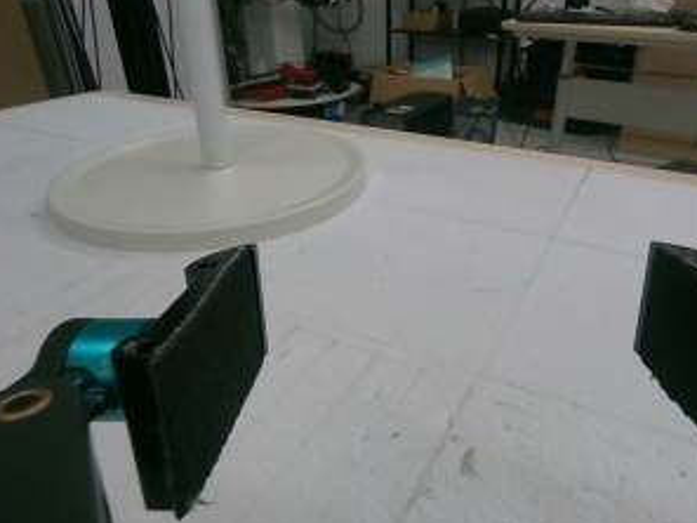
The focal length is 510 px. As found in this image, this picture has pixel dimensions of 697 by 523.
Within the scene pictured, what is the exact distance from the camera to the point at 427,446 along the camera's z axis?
16.2 centimetres

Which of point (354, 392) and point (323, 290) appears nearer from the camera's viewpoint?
point (354, 392)

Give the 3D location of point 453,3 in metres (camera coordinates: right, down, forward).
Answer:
(0.639, -1.570, 3.033)

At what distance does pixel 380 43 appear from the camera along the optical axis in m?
3.32

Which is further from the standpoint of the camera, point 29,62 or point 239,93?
point 239,93

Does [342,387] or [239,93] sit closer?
[342,387]

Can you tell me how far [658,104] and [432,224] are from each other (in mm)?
1718

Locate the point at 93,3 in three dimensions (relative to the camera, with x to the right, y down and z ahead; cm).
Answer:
(-59.3, -60.4, 124.3)

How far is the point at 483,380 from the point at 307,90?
9.505 feet

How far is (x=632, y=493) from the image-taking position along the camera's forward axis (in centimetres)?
14.2

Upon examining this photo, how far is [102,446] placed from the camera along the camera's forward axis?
0.564ft

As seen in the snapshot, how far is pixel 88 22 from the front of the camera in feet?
4.11

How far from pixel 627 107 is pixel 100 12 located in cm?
161.1

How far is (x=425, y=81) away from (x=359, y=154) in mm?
2319

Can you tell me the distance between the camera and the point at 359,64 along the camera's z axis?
136.14 inches

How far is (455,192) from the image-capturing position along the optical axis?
341 mm

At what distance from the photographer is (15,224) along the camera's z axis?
0.33 m

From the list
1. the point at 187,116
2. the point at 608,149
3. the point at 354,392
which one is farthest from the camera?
the point at 608,149

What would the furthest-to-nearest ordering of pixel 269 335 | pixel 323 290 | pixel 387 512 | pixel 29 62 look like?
1. pixel 29 62
2. pixel 323 290
3. pixel 269 335
4. pixel 387 512

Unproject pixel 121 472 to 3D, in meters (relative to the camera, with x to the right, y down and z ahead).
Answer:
(-0.068, 0.063, 0.161)

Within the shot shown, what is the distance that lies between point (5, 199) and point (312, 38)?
3442mm

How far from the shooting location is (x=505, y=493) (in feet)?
0.48

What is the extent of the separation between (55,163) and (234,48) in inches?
115.00
